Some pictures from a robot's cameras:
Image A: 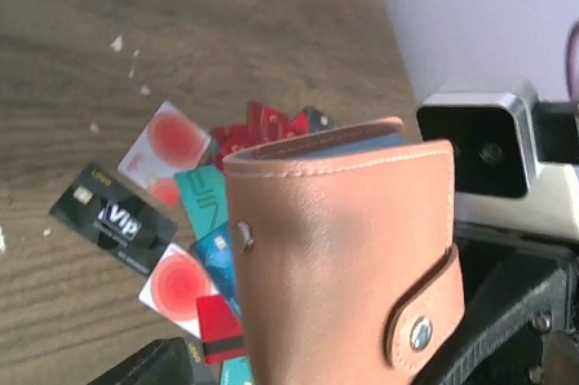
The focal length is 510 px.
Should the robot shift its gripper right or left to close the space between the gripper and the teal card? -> Left.
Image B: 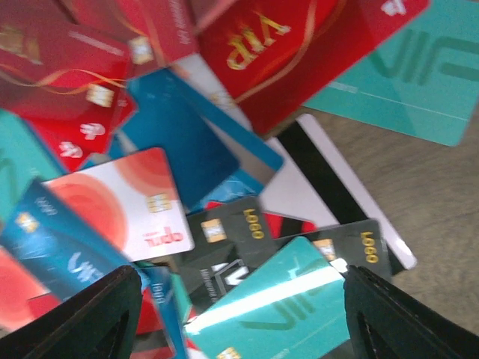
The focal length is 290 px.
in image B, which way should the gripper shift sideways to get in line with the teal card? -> Right.
